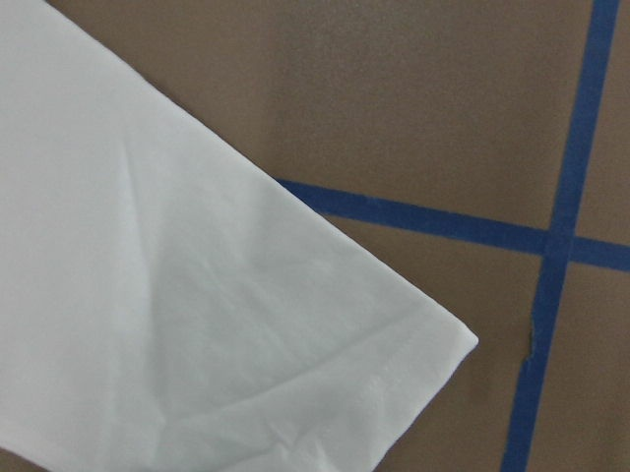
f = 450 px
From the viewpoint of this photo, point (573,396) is 7.0 inches away.
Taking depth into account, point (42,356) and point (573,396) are 8.1 inches apart.
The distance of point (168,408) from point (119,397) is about 0.8 inches.
